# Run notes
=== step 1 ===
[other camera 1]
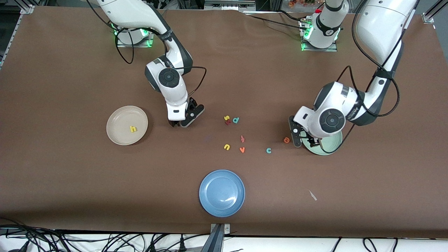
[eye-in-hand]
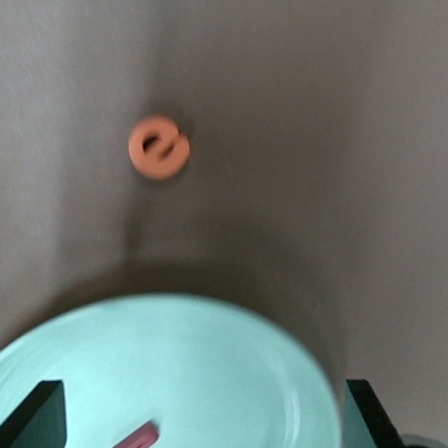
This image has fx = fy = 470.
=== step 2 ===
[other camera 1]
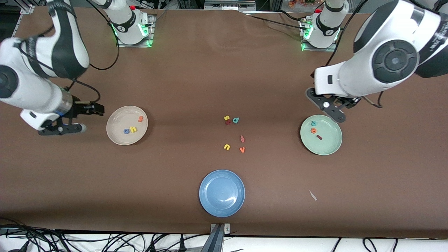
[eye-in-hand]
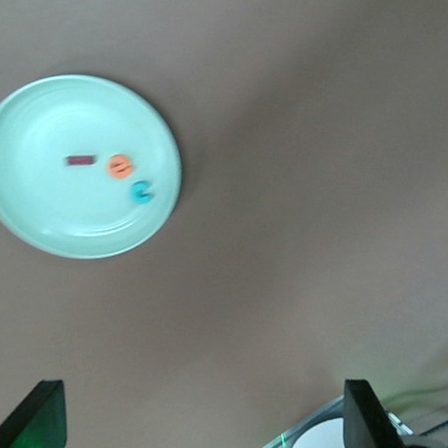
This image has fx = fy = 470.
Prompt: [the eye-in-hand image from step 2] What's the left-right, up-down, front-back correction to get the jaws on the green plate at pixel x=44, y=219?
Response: 7.8 in to the left, 0.9 in up, 13.7 in forward

